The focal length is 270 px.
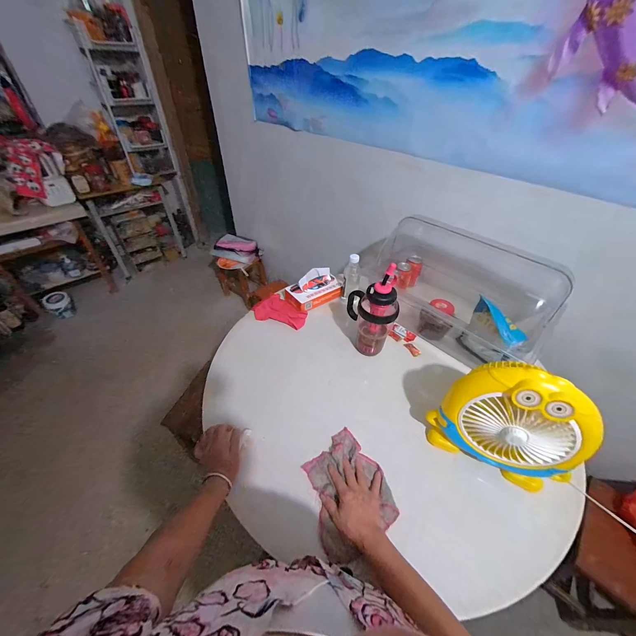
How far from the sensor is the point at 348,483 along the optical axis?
1.838 ft

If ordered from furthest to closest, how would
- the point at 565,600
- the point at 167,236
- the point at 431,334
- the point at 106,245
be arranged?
the point at 167,236
the point at 106,245
the point at 565,600
the point at 431,334

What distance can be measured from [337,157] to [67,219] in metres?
1.884

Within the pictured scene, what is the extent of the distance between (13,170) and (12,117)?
325 millimetres

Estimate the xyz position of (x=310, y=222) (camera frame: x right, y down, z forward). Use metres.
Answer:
(-0.049, -0.619, 1.739)

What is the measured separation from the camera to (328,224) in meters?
1.743

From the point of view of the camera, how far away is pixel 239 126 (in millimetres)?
1635

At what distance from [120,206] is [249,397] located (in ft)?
6.703

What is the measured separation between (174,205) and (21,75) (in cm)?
102.0

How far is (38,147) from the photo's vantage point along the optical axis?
5.502 feet

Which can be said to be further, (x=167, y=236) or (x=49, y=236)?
(x=167, y=236)

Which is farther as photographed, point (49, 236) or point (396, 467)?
point (49, 236)

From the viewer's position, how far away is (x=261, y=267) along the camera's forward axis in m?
1.873

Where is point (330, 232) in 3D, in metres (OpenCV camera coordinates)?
(0.083, -0.565, 1.769)

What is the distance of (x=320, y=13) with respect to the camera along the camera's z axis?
35.17 inches

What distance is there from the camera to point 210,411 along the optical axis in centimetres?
67.0

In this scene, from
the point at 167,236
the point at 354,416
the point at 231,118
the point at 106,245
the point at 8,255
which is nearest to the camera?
the point at 354,416

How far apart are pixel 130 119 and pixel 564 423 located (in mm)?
2720

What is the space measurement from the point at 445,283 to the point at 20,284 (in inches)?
110.12

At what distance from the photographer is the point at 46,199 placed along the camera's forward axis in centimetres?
166.2

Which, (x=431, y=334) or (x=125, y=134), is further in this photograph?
(x=125, y=134)

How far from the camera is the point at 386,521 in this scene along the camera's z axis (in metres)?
0.523

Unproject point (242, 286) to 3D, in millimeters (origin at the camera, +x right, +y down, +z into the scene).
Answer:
(-534, -224, 1890)
